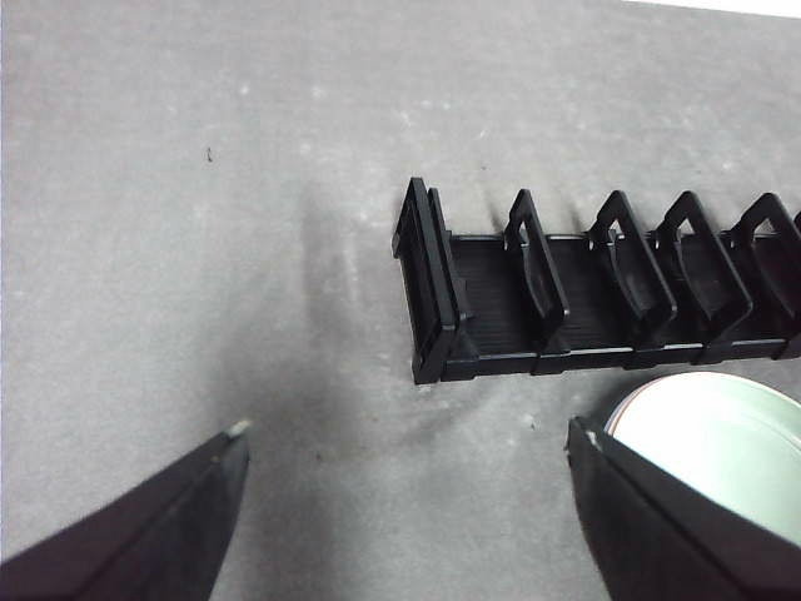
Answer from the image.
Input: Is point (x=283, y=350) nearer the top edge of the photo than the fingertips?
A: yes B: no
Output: A
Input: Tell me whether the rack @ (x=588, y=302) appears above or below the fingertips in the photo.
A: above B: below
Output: A
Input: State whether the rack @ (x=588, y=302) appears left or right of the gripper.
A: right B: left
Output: A
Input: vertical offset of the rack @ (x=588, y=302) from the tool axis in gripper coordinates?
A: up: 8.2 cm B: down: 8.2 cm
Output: B
